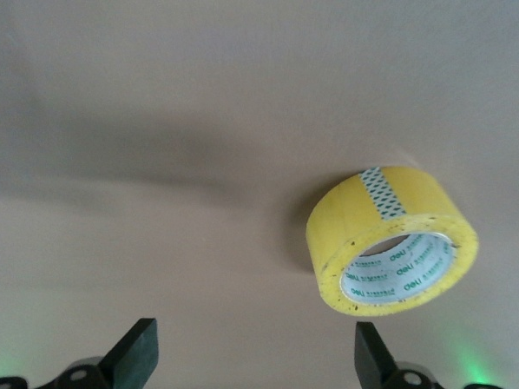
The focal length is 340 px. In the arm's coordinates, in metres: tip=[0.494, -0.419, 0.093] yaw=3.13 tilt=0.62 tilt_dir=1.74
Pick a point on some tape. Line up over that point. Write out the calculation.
Tape: at (418, 256)
Where the gripper would land: (244, 211)
Gap right in the image: about 0.135 m
Gap up in the image: about -0.048 m
Image right, in the arm's axes = (cos(yaw), sin(yaw)) = (cos(3.13), sin(3.13)) = (-1.000, 0.012)
Image up, in the arm's axes = (-sin(yaw), cos(yaw)) = (-0.012, -1.000)
Move = gap right * image right + gap up * image up = 0.135 * (-1.000, 0.012) + (-0.048) * (-0.012, -1.000) = (-0.134, 0.050) m
New position = tip + move = (0.494, -0.419) + (-0.134, 0.050) = (0.360, -0.369) m
Distance to move = sqrt((-0.134)^2 + 0.050^2) = 0.143 m
Lined up to begin with (within 0.02 m)? 0.143 >= 0.02, so no
